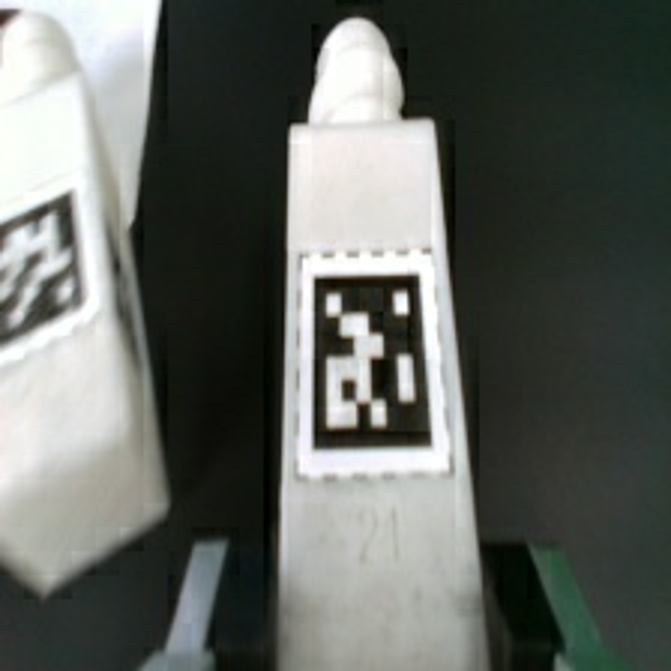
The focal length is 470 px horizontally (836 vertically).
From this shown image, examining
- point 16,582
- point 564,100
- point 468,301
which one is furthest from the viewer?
point 564,100

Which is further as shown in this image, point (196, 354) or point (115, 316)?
point (196, 354)

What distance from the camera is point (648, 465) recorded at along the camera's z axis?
0.12 m

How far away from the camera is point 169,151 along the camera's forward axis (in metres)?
0.15

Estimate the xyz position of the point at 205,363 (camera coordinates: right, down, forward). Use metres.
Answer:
(-0.036, 0.005, 0.126)

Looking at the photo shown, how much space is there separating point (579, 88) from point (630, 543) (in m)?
0.09

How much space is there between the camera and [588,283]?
13.8 cm

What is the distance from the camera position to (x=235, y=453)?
0.391 ft

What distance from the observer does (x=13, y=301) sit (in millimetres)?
96

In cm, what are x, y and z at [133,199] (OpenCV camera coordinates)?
(-6.1, -2.2, 14.1)

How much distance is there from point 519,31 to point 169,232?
12.5 centimetres

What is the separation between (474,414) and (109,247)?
92 mm

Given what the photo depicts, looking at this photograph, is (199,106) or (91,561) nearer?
(91,561)

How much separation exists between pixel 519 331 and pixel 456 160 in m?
0.04

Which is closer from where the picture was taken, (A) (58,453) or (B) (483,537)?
(A) (58,453)

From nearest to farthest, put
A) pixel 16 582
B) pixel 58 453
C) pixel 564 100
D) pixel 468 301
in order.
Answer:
pixel 58 453, pixel 16 582, pixel 468 301, pixel 564 100

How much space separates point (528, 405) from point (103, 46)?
0.485 ft

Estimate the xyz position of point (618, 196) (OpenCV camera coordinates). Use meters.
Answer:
(0.087, -0.024, 0.148)

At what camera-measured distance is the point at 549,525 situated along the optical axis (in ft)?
0.38

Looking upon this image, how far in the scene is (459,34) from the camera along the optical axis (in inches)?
6.59

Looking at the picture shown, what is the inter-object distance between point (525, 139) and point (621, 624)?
85mm

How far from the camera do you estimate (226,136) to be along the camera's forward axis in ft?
0.49

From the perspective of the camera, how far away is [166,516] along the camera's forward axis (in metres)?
0.11
